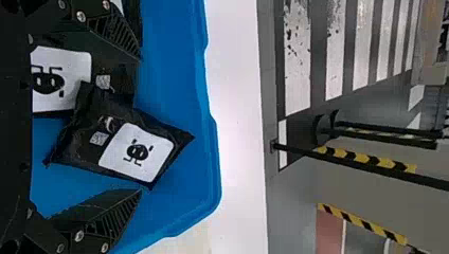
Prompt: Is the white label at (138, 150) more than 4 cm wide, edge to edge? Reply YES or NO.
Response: YES

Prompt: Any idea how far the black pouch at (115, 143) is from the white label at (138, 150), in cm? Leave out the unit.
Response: 2.6

